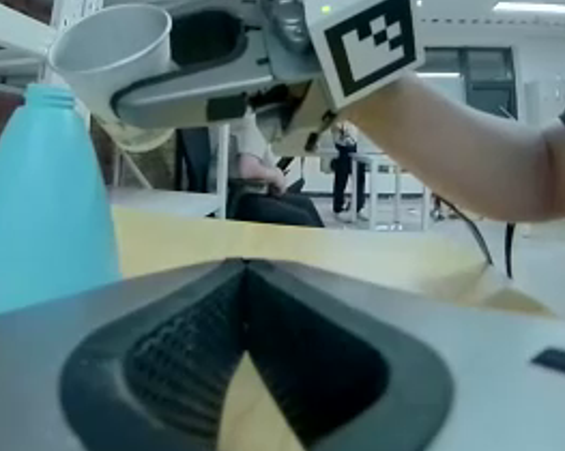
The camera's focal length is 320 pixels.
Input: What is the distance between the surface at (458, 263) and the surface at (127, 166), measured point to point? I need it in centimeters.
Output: Best guess: 155.2 cm.
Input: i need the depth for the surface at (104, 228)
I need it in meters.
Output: I'd say 0.153 m.
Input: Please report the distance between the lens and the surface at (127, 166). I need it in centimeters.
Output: Depth: 152.1 cm.
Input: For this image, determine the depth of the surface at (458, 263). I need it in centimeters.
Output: About 34.0 cm from the camera.
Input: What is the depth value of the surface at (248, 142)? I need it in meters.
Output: That's 1.548 m.
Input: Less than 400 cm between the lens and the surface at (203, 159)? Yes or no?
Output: yes
